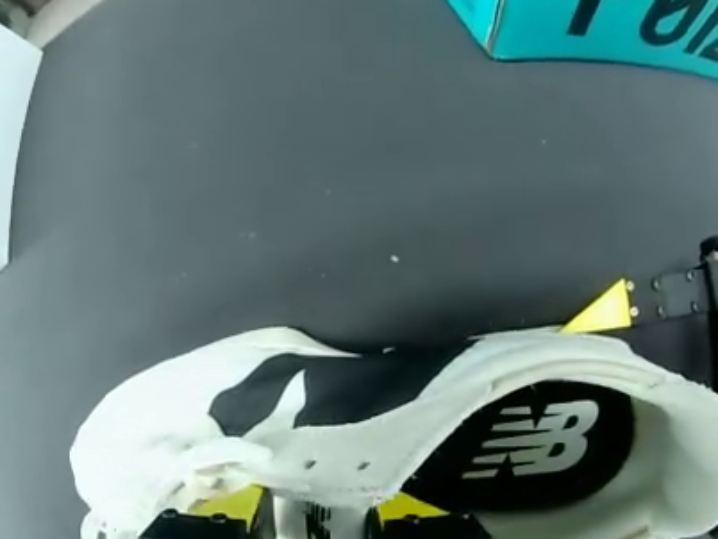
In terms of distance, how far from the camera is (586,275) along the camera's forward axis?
0.575ft

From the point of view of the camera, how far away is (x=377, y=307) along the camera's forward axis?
0.18m

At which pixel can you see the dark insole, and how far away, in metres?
(531, 445), 0.129 metres

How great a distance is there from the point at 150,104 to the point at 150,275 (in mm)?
133

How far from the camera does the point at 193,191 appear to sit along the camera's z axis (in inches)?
8.20

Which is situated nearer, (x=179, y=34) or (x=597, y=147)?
(x=597, y=147)

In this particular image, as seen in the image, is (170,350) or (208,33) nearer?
(170,350)

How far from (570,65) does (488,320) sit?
7.29 inches

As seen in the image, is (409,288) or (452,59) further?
(452,59)

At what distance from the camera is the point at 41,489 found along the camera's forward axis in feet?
0.62

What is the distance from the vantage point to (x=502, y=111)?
195mm

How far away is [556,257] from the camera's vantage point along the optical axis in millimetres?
179

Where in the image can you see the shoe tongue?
(325, 529)

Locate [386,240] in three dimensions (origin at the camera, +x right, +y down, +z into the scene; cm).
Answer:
(1.4, -1.5, 19.0)

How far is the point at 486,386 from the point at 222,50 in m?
0.27

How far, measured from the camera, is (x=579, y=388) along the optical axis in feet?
0.43

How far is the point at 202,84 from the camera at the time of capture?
223 millimetres

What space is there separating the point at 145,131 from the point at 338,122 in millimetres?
137

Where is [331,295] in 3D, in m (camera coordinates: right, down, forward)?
(-0.014, 0.013, 0.188)
